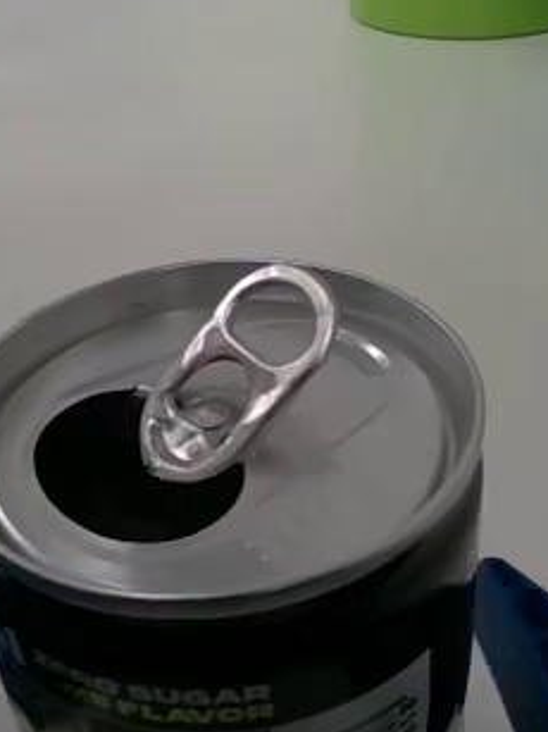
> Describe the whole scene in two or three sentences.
An opened drink can with a silver top and a dark body stands in front of a plain grey surface, its pull tab raised beside the dark opening. Part of a bright green object shows at the top right, and a dark blue shape is at the lower right edge.
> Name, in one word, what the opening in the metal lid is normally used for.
Drinking
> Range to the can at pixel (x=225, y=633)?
0.077 metres.
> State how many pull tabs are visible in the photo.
There is one pull tab.
